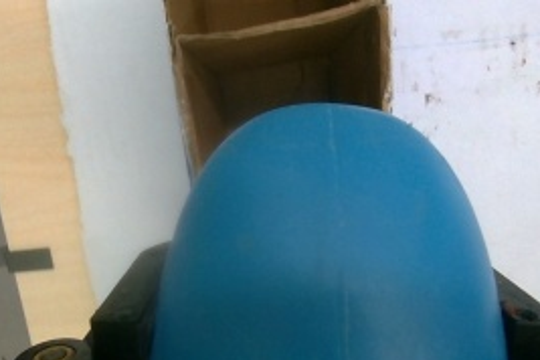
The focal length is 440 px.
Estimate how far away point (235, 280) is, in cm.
6.8
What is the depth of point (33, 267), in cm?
42.8
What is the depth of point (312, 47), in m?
0.279
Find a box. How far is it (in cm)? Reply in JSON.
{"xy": [278, 73], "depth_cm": 36.0}
